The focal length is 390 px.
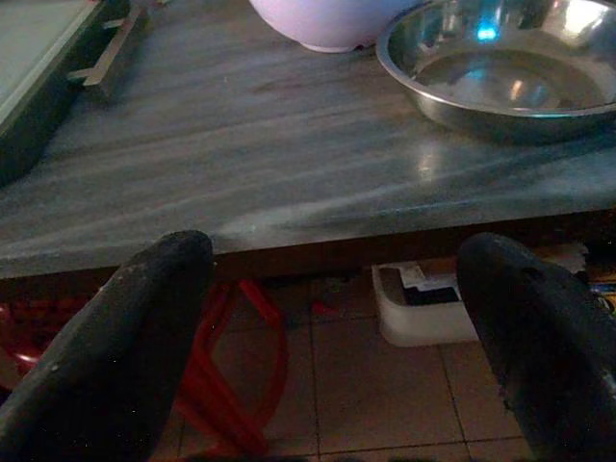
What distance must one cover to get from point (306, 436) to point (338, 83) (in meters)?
0.747

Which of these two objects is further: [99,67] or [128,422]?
[99,67]

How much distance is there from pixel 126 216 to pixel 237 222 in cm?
5.6

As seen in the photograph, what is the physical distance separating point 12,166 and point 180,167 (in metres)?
0.091

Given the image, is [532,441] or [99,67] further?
[99,67]

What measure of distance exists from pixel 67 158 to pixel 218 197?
0.103 metres

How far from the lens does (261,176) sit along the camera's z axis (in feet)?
0.635

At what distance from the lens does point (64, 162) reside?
0.217 m

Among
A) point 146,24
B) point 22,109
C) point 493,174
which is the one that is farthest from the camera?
point 146,24

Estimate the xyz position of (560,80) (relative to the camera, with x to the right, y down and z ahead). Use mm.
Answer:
(138, -84, 217)

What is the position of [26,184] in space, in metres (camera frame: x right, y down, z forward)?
(-0.155, -0.025, 0.207)

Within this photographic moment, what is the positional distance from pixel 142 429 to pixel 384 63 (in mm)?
195

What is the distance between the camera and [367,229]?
7.06 inches

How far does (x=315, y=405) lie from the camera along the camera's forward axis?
817 millimetres

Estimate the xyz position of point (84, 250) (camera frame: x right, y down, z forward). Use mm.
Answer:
(-106, 10, 177)

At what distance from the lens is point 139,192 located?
195 millimetres

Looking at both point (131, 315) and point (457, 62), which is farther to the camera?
point (457, 62)

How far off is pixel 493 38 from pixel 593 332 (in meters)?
0.233

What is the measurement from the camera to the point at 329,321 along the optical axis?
91.6cm

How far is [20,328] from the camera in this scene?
444 millimetres

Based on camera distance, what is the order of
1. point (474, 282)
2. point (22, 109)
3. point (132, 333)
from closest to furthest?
1. point (132, 333)
2. point (474, 282)
3. point (22, 109)

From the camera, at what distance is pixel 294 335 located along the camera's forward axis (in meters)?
0.903

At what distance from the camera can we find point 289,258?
0.618ft
